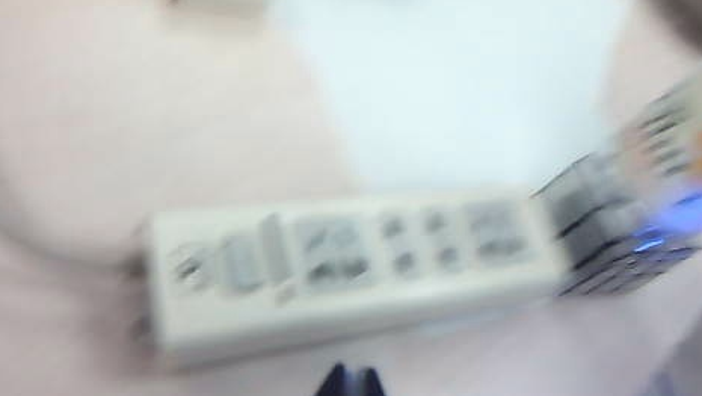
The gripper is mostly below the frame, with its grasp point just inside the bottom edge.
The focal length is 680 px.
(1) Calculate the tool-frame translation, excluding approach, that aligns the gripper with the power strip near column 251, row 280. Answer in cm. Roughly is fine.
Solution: In the end effector's frame, pointing the fingers straight at the power strip near column 251, row 280 calls for a shift of 6 cm left and 11 cm down.
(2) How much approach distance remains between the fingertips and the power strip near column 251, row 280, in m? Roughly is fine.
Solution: 0.14 m ahead.
